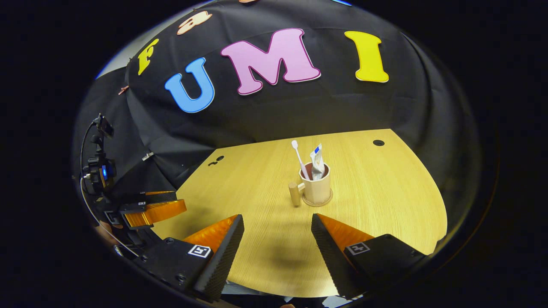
> The toothpaste at (317,161) vs the surface at (169,185): is the first one nearer the camera? Yes or no?
Yes
> Is the black cloth wall at (274,111) at less than 1 metre from the camera? Yes or no?
Yes
> How far is the surface at (246,209) from me, looking through this camera?
~0.393 metres
> I'm trying to figure out if the surface at (194,159) or the round coaster at (317,201) is closer to the camera. Which?
The round coaster at (317,201)
> Okay, the surface at (311,57) versus the surface at (237,142): which one's closer to the camera?
The surface at (311,57)
> How far from the camera would you say the surface at (332,188) is?
~0.371 metres
